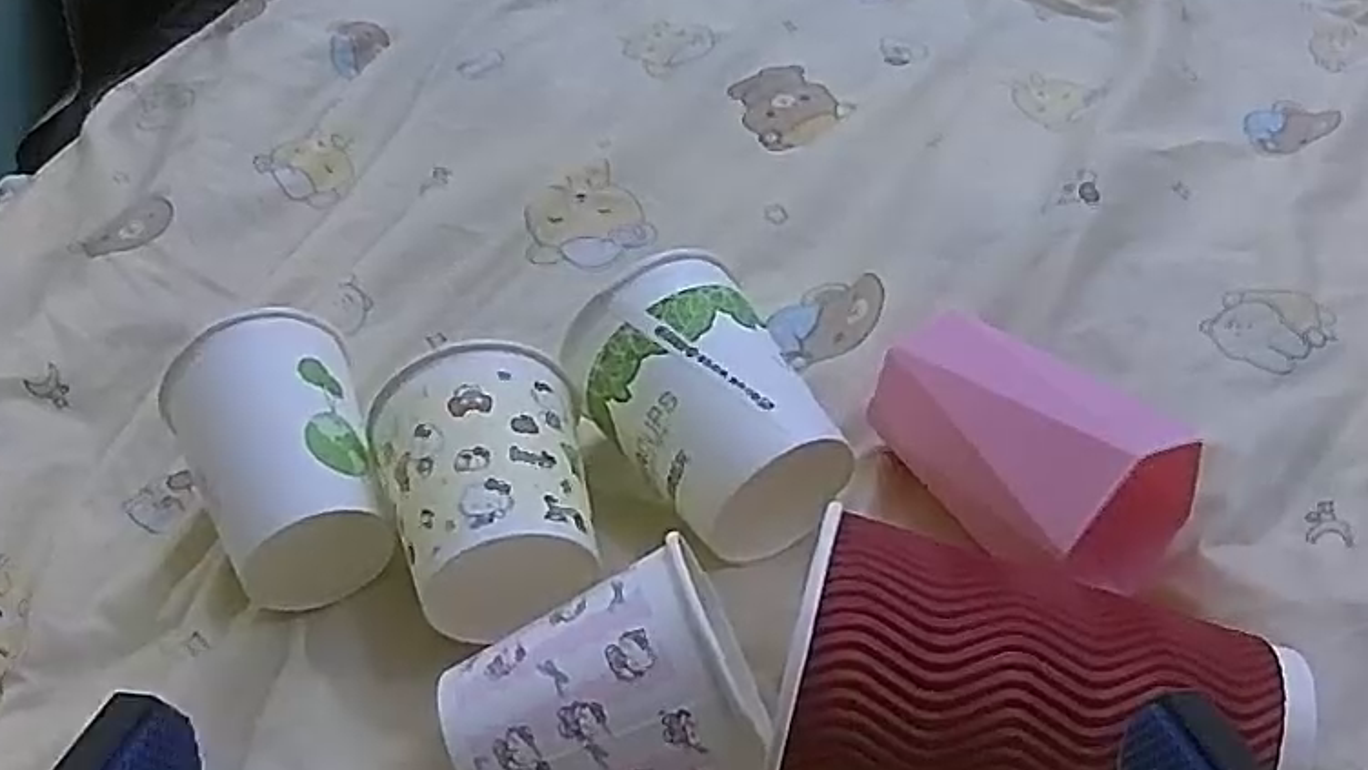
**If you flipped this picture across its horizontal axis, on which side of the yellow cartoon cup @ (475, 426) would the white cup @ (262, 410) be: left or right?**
left

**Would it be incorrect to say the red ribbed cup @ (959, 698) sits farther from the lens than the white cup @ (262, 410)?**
yes

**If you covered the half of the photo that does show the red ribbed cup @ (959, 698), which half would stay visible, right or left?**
left

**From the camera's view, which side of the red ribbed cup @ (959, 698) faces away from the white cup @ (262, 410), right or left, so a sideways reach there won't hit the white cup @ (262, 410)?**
right

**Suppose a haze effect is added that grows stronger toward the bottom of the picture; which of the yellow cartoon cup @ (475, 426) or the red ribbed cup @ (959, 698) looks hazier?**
the red ribbed cup

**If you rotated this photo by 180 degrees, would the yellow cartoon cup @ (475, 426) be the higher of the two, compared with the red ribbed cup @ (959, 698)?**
no

